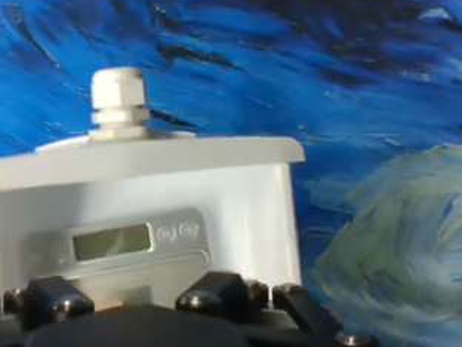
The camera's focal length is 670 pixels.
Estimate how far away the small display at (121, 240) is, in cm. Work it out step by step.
Real size ≈ 4.1 cm
Edge pixels: (75, 249), (148, 236)
Size in the image = √((148 - 75)² + (249 - 236)²) = 74 px
Distance from the camera = focal length · real size / size in the image = 670 · 4.1 / 74 = 37.1 cm
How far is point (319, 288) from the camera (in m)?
0.48
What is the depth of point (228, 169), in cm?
37.6
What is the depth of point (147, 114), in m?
0.32
